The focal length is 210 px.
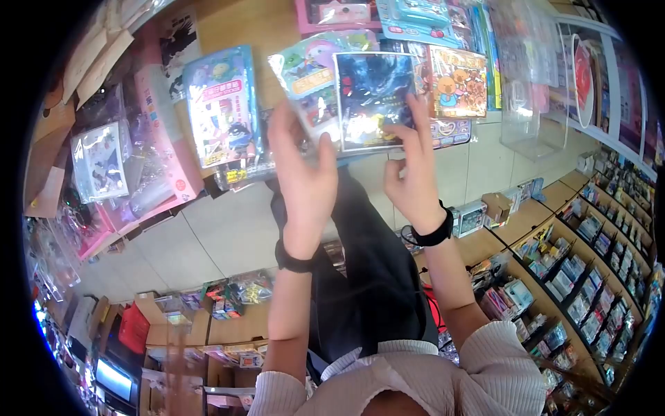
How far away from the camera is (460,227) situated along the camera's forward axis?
1.459 m

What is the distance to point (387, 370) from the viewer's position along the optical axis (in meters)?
0.209

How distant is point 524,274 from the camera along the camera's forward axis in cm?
119.0

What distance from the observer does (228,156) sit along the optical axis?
0.237 meters

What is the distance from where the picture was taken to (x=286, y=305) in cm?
27.0

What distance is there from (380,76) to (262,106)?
0.151 m

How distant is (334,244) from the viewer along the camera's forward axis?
124.7 cm

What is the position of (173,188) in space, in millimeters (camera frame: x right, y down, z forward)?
(-232, -35, 216)

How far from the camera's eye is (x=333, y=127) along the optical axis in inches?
9.23

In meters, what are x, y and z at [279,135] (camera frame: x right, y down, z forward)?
(-0.068, -0.080, 0.199)

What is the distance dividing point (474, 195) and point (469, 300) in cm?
144.7

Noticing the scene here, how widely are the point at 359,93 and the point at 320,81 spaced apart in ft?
0.152

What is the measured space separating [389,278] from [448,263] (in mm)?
199

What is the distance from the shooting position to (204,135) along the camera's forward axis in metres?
0.214

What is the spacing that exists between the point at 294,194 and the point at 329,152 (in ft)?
0.188

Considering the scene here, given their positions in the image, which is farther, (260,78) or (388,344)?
(388,344)

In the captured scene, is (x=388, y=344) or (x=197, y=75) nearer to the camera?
(x=197, y=75)

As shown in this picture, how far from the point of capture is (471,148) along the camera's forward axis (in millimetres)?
1224

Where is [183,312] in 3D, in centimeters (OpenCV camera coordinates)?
(-123.1, 73.8, 113.3)

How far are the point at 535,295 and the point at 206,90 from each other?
1887 millimetres
